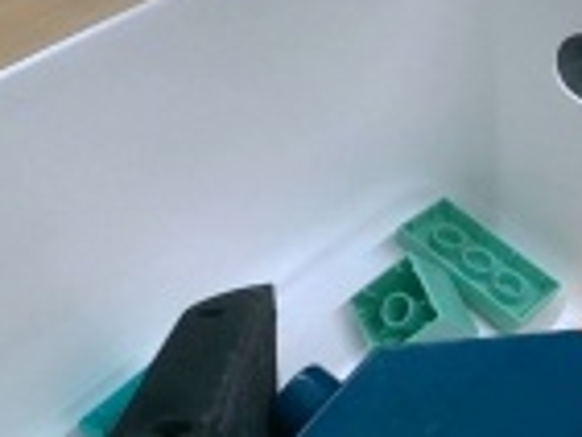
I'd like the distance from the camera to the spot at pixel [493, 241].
Estimated at 0.365 meters.
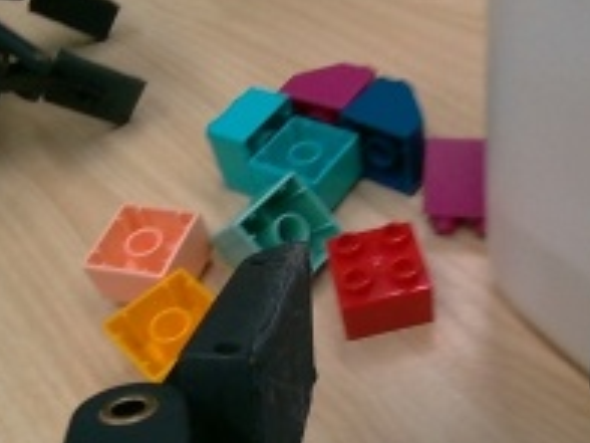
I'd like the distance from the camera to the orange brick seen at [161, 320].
Estimated at 0.218 meters.
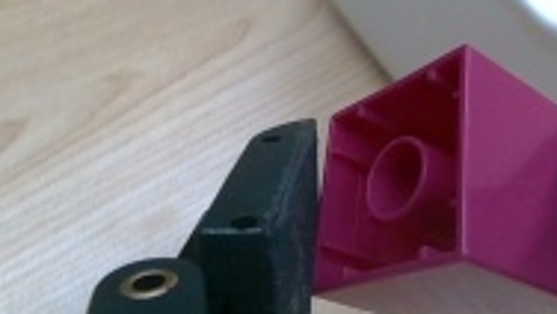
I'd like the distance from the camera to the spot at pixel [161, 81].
Estimated at 0.229 meters.
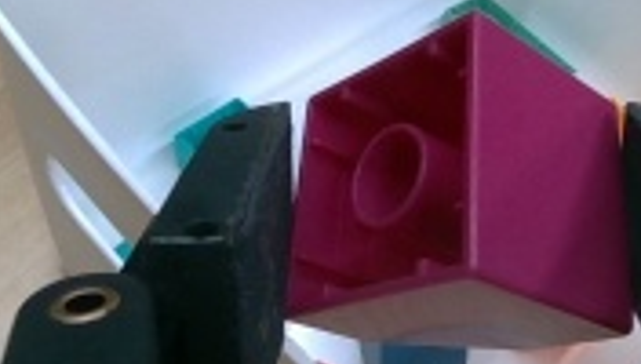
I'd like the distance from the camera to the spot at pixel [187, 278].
Estimated at 0.072 meters.
